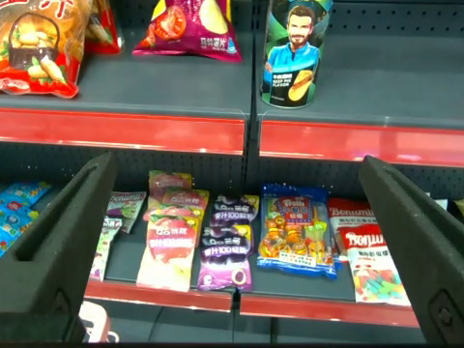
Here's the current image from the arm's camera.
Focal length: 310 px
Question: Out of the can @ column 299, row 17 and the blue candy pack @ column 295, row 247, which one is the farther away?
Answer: the blue candy pack

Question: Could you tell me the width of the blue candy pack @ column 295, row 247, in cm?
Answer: 15.2 centimetres

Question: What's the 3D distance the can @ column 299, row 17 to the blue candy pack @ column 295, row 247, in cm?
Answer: 48.5 centimetres

